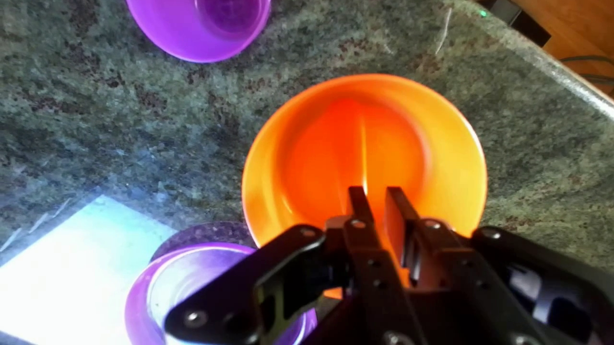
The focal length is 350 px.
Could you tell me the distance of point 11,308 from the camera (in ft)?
1.186

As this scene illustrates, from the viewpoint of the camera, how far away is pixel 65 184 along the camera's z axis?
312 mm

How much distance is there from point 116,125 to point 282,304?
0.830 feet

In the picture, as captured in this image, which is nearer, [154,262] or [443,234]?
[443,234]

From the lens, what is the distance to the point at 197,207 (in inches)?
12.55

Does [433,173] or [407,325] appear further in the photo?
[433,173]

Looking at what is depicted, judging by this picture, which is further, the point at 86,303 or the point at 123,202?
the point at 86,303

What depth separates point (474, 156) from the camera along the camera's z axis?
0.169m

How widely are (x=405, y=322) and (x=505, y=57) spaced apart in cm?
26.8

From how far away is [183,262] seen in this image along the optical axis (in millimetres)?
333

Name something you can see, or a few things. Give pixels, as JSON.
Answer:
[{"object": "knife", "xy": [352, 148]}]

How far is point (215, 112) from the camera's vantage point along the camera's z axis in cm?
28.8

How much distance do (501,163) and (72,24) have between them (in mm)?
361

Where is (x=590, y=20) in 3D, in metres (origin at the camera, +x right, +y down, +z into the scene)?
(0.872, -0.479, 1.096)

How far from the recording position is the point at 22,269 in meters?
0.344

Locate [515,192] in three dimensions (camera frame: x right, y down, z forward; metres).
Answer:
(0.182, 0.017, 0.311)

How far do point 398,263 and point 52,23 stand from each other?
30.1cm

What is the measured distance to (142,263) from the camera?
1.119 feet
